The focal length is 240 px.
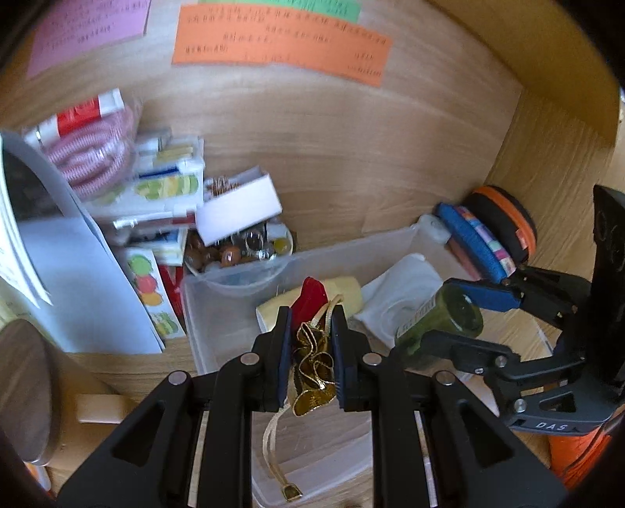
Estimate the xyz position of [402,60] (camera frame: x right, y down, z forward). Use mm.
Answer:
(99, -213, 188)

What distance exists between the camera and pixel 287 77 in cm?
17.9

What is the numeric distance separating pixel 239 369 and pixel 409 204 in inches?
14.20

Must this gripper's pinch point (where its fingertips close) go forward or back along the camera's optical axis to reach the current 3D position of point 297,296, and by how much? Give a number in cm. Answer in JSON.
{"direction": "forward", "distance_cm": 8.1}

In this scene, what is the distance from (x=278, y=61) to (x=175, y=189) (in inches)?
5.82

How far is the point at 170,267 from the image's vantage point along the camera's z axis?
154 mm

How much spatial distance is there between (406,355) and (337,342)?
83 mm

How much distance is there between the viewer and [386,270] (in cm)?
28.5

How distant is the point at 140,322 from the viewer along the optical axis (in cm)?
15.0

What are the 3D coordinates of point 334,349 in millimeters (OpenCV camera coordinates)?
(9, 39, 91)

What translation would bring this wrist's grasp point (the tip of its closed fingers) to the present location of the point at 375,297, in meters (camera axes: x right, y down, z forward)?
(0.063, 0.009, 0.101)

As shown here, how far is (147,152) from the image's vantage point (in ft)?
0.444

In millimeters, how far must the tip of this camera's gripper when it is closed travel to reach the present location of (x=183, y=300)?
89

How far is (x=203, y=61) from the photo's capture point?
0.140 m

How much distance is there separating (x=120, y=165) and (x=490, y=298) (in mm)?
257

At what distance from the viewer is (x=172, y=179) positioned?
0.444ft

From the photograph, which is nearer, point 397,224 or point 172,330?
point 172,330

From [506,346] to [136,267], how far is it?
228 mm

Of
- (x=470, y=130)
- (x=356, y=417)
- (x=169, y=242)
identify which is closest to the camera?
(x=169, y=242)

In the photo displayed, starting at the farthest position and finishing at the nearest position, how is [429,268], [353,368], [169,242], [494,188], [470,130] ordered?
1. [494,188]
2. [470,130]
3. [429,268]
4. [169,242]
5. [353,368]

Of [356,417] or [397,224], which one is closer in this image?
[356,417]

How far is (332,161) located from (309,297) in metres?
0.190

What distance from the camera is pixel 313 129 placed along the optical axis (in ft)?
0.751

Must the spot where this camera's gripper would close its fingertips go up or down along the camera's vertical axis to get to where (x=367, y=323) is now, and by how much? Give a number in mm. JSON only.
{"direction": "down", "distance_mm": 35}

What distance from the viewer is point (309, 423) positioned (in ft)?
0.534

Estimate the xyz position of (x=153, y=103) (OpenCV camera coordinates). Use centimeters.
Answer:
(-14.2, -13.3, 14.8)

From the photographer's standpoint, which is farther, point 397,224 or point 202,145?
point 397,224
